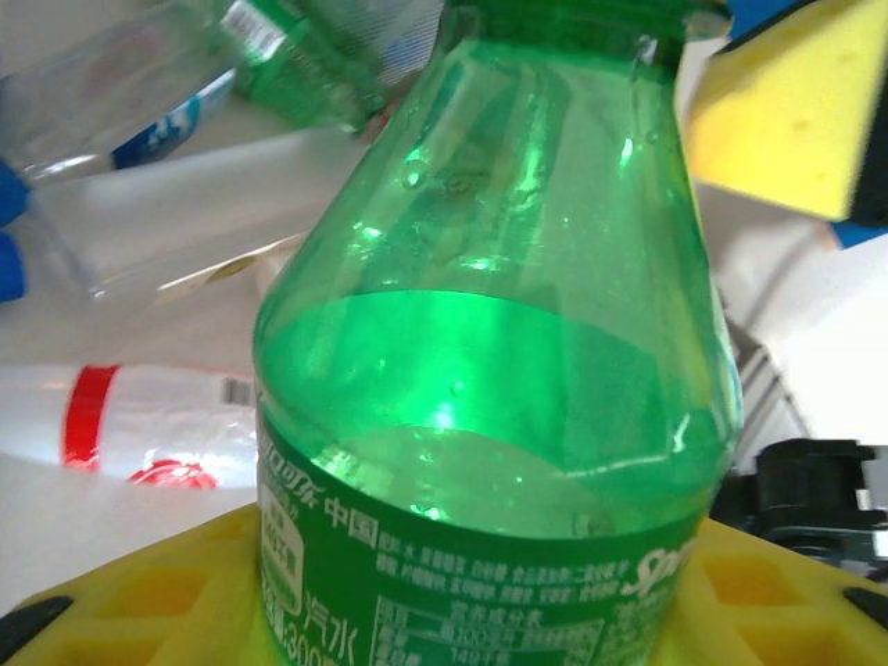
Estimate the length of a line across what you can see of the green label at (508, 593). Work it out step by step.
True size: about 4.7 cm
Edges: (262, 537), (657, 627)
Apparent size = sqrt((657 - 262)^2 + (627 - 537)^2) = 405 px
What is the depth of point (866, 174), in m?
0.15
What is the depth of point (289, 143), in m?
0.30
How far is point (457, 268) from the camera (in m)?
0.05
